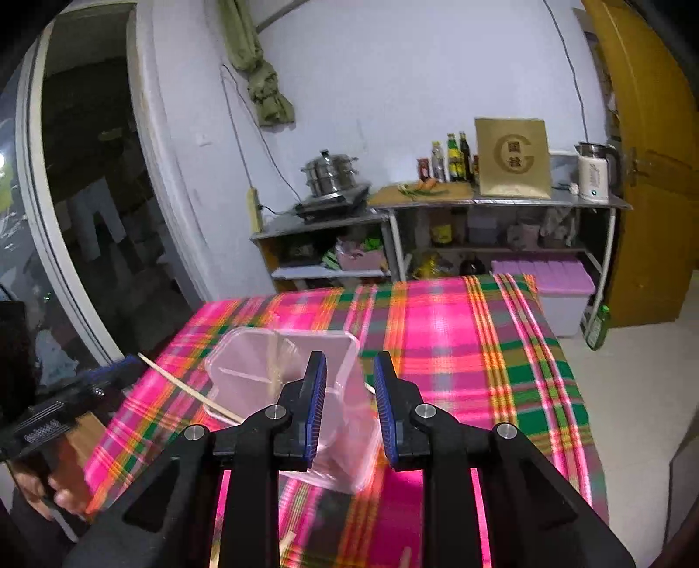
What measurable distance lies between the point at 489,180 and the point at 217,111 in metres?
1.311

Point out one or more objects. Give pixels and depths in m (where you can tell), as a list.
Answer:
- clear plastic divided container (245, 362)
- plaid-clothed bench (480, 349): 0.341 m

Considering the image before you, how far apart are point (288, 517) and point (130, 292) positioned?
2.998 meters

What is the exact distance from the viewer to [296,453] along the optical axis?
6.3 cm

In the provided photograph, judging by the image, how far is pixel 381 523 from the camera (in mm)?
183

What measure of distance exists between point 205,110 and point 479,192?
1.329 meters

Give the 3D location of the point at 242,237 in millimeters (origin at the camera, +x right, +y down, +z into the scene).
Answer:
(-542, -289, 1287)

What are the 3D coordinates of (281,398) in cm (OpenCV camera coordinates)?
(-2.4, 3.7, 8.9)

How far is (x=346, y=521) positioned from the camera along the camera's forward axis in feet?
0.626

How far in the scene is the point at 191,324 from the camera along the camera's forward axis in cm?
61.0

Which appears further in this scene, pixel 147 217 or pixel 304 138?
pixel 147 217

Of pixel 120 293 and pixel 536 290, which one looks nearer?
pixel 536 290

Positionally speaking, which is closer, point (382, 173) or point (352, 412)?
point (352, 412)

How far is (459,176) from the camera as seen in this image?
3.946ft

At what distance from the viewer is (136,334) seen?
2.123m

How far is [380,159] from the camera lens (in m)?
1.357

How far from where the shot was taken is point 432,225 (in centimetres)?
133.0

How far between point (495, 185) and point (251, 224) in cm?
117.4
